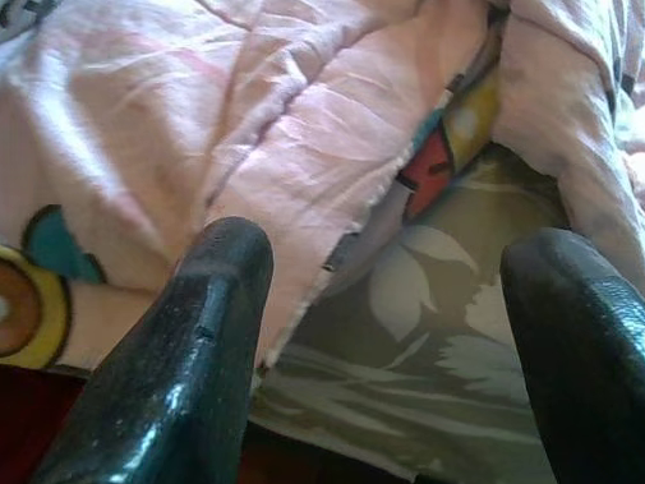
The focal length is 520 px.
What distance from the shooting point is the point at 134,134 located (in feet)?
0.806

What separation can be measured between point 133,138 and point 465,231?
16.4 cm

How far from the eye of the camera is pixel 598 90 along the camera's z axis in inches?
7.66

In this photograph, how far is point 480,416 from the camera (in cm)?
30.0

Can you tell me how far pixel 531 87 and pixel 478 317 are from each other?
0.369 feet

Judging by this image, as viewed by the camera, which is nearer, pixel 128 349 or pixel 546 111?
pixel 128 349

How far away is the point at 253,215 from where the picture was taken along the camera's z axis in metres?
0.203

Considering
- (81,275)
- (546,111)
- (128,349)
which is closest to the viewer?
(128,349)

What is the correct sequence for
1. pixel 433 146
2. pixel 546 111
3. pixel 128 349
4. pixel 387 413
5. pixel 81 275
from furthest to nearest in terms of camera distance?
pixel 387 413 > pixel 81 275 > pixel 433 146 > pixel 546 111 > pixel 128 349

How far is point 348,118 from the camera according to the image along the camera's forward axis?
0.709ft

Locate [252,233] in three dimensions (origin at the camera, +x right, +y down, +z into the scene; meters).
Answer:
(-0.013, -0.002, 0.100)

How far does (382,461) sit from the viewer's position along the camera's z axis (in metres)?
0.382

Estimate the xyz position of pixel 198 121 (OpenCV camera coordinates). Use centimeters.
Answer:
(-5.7, -5.5, 23.8)

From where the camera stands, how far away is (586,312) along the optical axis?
0.222 feet

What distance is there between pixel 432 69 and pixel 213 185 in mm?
106

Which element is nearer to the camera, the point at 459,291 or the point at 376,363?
the point at 459,291

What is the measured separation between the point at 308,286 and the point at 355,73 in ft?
0.319

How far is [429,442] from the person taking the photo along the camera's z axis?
342 millimetres

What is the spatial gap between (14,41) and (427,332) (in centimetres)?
25.8

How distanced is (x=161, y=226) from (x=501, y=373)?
182 millimetres

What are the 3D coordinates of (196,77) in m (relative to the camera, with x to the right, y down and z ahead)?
(-0.061, -0.080, 0.250)

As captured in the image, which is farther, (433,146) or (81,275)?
(81,275)

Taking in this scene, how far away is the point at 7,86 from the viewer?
258 millimetres
